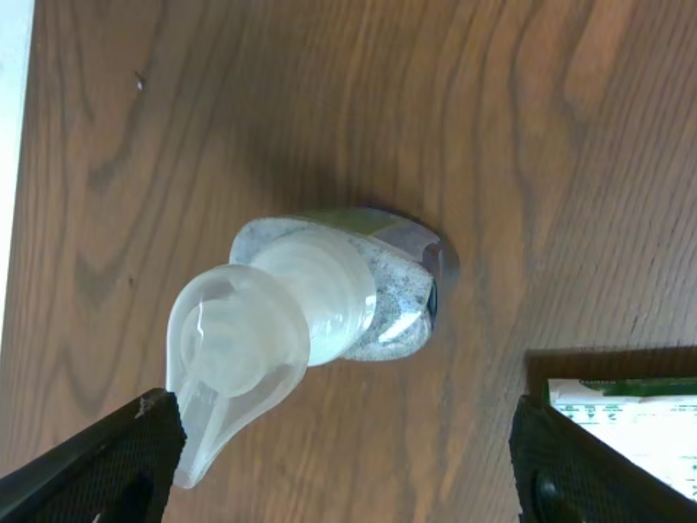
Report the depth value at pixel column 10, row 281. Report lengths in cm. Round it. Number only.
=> 35
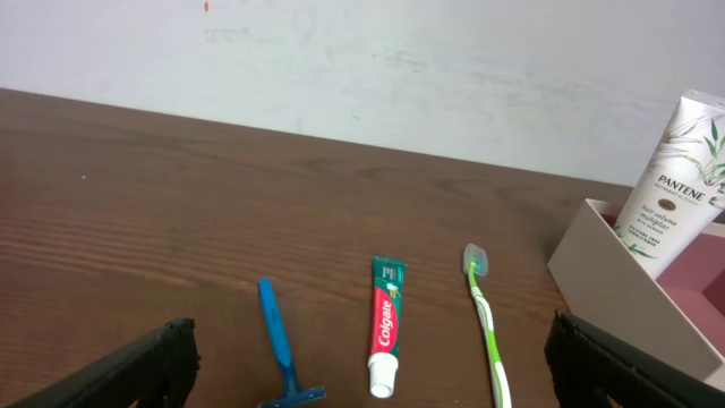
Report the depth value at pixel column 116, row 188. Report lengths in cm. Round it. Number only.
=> 40
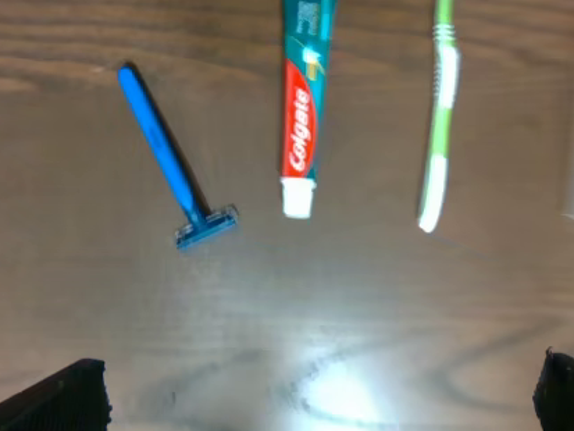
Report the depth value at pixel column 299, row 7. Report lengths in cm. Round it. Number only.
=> 27
